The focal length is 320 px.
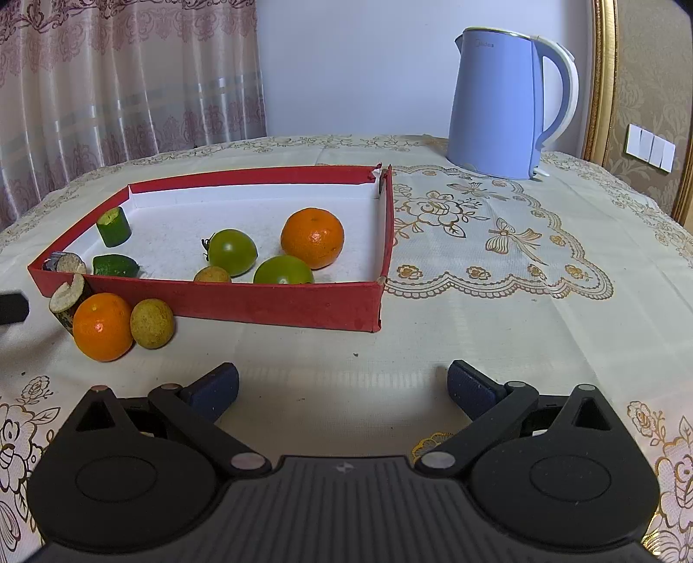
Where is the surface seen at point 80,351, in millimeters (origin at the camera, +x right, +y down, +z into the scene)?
(-175, 42, 160)

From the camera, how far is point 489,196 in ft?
1.106

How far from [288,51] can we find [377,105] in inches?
16.72

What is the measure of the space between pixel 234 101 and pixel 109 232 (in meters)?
1.127

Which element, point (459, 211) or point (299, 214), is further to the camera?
point (459, 211)

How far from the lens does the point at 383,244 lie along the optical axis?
21.1 cm

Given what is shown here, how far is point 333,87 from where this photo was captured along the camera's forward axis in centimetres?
102.1

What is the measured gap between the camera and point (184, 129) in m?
0.932

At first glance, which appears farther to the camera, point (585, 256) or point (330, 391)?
point (585, 256)

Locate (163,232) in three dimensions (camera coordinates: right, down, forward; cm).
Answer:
(-17.4, -5.4, 27.7)

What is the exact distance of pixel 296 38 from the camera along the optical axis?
945 millimetres

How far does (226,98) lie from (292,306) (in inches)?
49.11

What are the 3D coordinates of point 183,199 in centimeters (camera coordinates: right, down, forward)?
(-18.2, -10.1, 32.7)

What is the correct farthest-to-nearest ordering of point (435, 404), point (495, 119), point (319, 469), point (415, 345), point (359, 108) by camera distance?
point (359, 108) → point (495, 119) → point (415, 345) → point (435, 404) → point (319, 469)

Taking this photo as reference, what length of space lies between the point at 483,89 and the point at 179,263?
432mm

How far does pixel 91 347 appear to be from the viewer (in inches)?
5.58

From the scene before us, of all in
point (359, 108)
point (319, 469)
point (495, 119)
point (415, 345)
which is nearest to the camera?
point (319, 469)

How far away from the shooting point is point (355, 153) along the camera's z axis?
47.5cm

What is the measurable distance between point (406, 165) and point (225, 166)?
0.273m

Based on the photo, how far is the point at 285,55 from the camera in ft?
3.302

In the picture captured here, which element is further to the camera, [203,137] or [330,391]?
[203,137]

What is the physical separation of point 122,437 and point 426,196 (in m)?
0.338

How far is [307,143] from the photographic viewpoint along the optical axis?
54.3cm
